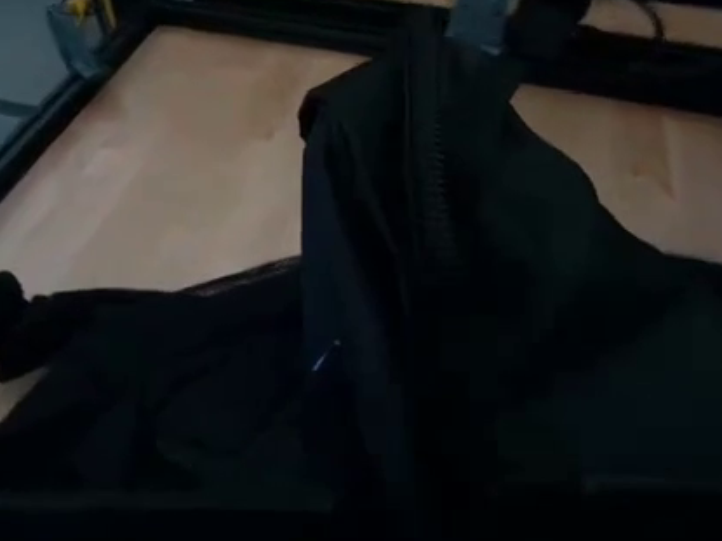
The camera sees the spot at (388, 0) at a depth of 570 millimetres.
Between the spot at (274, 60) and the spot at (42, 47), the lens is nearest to the spot at (274, 60).
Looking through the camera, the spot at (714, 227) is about 424 millimetres away.
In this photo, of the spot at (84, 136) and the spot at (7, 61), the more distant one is the spot at (7, 61).
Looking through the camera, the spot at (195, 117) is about 470 millimetres away.
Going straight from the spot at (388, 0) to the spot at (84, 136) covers 327 millimetres.
